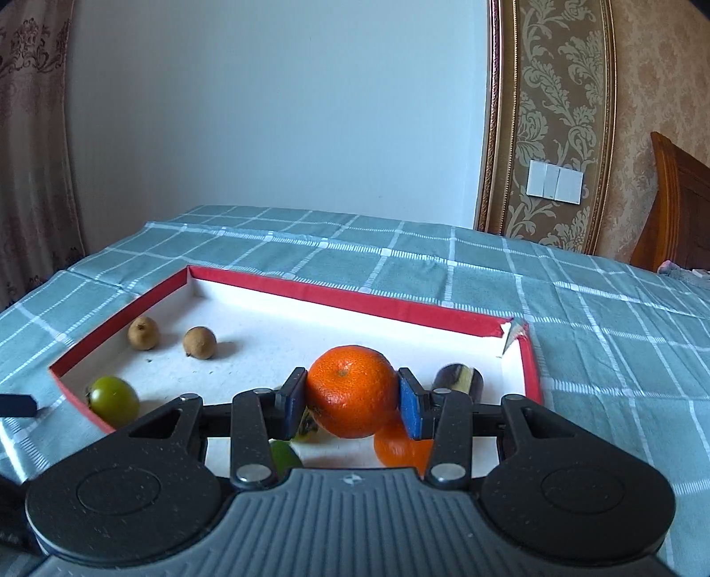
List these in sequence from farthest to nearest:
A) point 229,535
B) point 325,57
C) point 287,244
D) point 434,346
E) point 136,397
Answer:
point 325,57 > point 287,244 > point 434,346 > point 136,397 > point 229,535

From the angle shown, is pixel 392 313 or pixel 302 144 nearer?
pixel 392 313

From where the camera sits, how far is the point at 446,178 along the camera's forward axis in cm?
78.1

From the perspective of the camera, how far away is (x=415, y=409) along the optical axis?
100mm

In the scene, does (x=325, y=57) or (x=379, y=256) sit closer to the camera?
(x=379, y=256)

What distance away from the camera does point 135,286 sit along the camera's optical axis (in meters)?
0.344

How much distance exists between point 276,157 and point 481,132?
503 millimetres

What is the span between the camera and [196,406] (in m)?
0.081

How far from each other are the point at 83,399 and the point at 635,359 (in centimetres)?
49.9

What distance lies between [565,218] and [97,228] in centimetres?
141.9

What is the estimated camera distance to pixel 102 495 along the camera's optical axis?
39 mm

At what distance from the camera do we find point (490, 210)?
0.730m

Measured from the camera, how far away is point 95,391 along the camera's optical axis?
0.519 ft

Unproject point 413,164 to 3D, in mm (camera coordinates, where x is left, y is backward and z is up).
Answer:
(-153, -768, 325)

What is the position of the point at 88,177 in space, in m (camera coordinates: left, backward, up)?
(0.846, -0.771, 0.381)

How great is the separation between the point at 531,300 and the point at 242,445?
368 mm

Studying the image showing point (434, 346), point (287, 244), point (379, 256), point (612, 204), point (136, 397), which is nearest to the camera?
point (136, 397)

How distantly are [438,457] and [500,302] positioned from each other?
0.319m

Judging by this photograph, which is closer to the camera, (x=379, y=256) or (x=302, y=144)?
(x=379, y=256)

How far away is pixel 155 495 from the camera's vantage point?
0.044m

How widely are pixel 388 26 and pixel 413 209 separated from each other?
1.586 ft

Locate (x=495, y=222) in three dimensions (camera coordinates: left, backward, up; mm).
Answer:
(-348, -743, 178)

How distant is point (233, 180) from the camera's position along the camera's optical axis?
2.636ft
